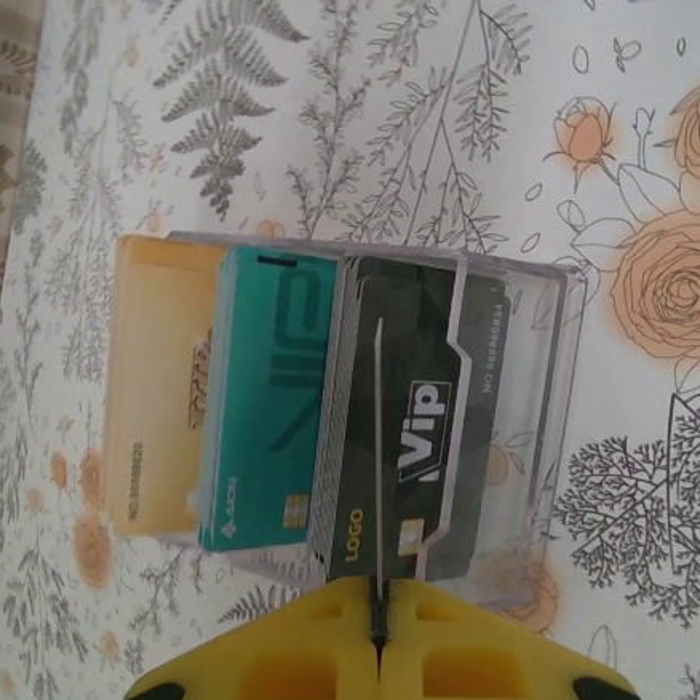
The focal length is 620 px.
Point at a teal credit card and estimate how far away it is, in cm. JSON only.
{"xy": [270, 336], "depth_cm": 18.3}
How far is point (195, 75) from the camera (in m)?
0.288
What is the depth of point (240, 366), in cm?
18.0
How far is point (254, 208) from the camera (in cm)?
26.7
